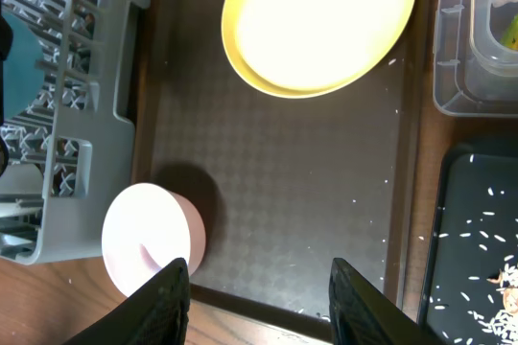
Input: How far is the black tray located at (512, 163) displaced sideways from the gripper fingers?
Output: right 192 millimeters
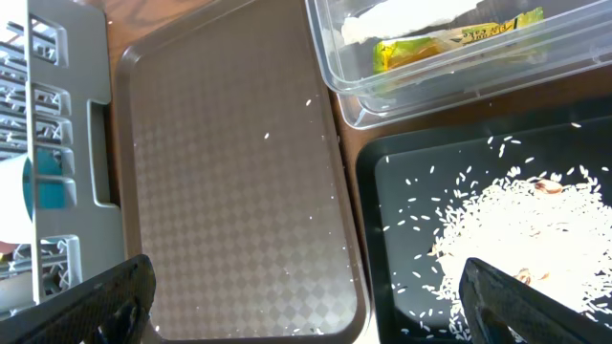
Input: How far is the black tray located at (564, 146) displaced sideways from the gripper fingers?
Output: right 203 millimeters
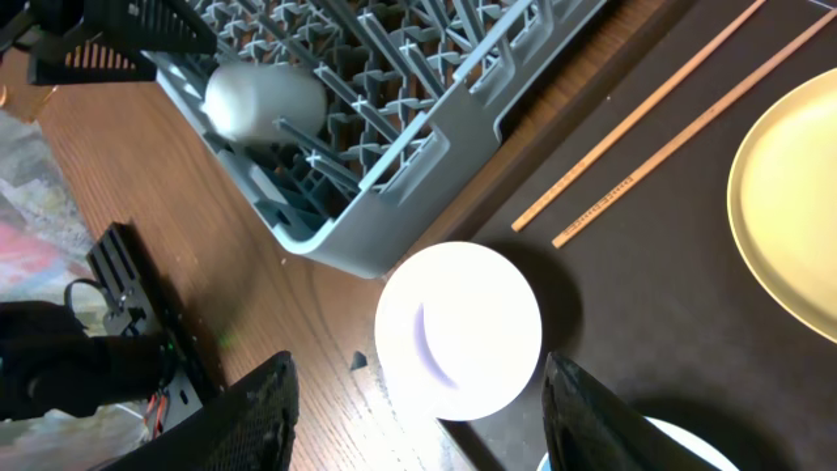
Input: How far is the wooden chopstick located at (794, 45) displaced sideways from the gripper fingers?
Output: right 253 millimeters
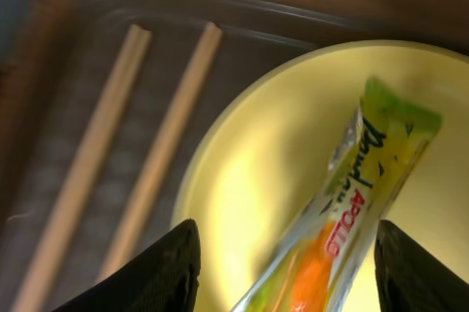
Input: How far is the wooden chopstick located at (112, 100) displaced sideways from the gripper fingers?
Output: left 94 millimeters
